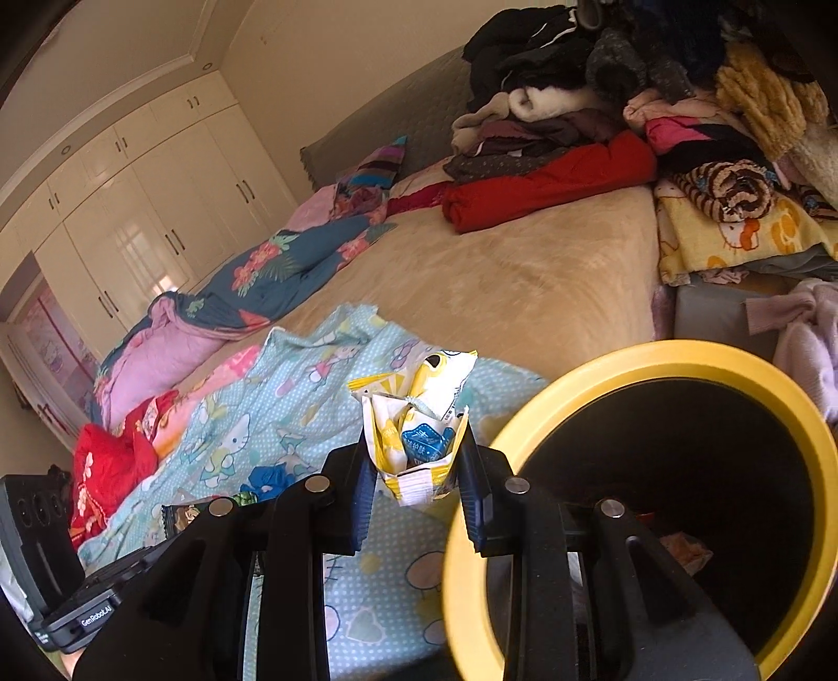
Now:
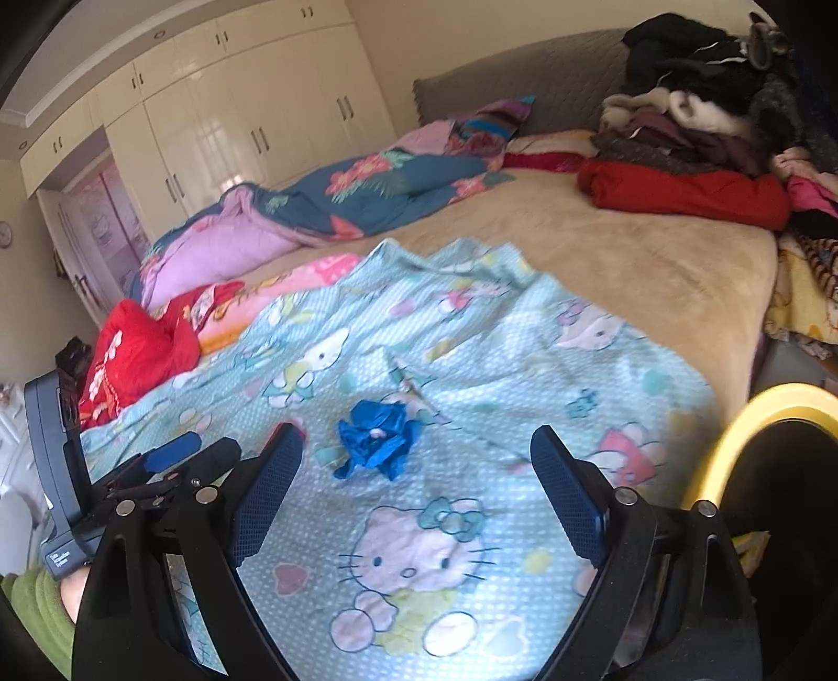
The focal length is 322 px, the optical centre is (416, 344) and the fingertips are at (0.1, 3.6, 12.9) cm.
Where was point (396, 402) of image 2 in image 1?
[281, 463]
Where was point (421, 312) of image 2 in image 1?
[297, 387]
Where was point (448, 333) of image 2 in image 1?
[316, 399]
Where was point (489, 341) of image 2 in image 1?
[337, 399]
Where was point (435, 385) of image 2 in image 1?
[304, 444]
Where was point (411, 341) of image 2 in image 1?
[293, 413]
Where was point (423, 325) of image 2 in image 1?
[299, 397]
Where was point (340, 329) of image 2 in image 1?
[244, 416]
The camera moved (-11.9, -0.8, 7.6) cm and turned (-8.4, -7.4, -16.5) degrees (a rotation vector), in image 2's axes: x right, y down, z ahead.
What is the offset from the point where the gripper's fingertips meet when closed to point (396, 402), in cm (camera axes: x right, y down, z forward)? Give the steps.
In image 1: (281, 463)
Lens distortion: too large to triangulate
Depth by eye ≈ 27.2 cm
Right of the camera = (x - centre x) · depth / focal length = (396 - 416) · 27.2 / 322 = -1.7 cm
Down from the camera = (y - centre y) · depth / focal length = (402 - 344) · 27.2 / 322 = 4.9 cm
From the fingertips = (right, down, depth) - fingertips = (-1.7, 4.9, 27.2) - (0.1, 3.6, 12.9) = (-1.8, 1.3, 14.3) cm
If I closed now, would that point be between the fingertips? no
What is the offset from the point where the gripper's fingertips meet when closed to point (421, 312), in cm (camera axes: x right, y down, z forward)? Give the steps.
In image 1: (297, 387)
Lens distortion: too large to triangulate
Depth by eye ≈ 37.2 cm
Right of the camera = (x - centre x) · depth / focal length = (421 - 416) · 37.2 / 322 = 0.6 cm
Down from the camera = (y - centre y) · depth / focal length = (312 - 344) · 37.2 / 322 = -3.7 cm
From the fingertips = (right, down, depth) - fingertips = (0.6, -3.7, 37.2) - (0.1, 3.6, 12.9) = (0.5, -7.3, 24.3) cm
If I closed now, would that point be between the fingertips? no
